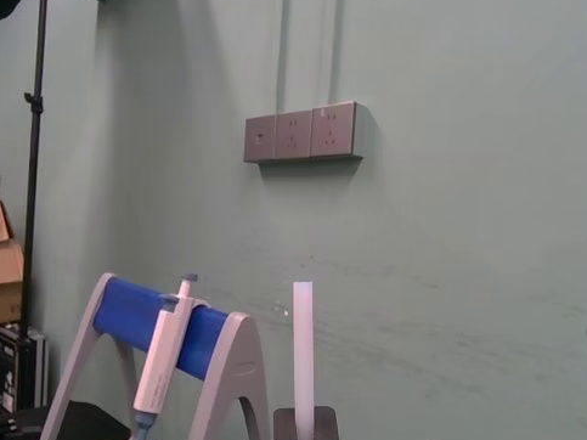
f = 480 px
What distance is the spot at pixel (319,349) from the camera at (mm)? 850 millimetres
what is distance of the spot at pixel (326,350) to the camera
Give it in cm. 84.0 centimetres
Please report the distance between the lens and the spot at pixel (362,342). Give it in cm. 79.2 centimetres
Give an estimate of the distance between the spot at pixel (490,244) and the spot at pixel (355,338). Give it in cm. 26.9 centimetres
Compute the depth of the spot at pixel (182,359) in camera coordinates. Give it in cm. 48.4 centimetres
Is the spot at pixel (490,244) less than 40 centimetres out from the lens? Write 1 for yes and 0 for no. 0
